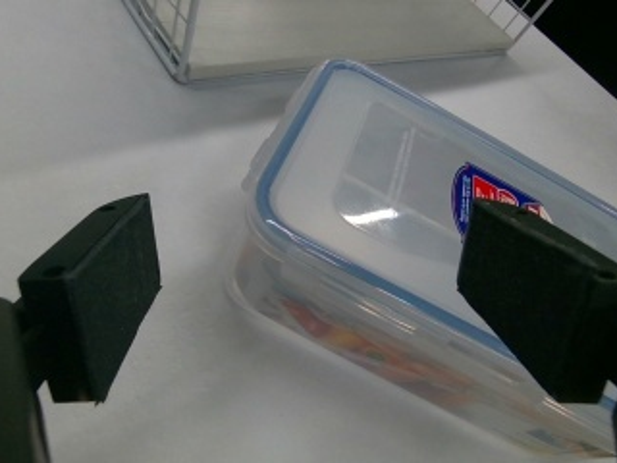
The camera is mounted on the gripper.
Query: From where this photo was taken, how far away is the spot at column 249, row 112? Answer in cm. Digits only.
Result: 26.3
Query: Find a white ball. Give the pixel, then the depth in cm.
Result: not in frame
Query: How far apart, point to point, are the box at pixel column 411, row 251 and the spot at column 118, row 176? Answer in cm. Digits only.
Result: 14.1
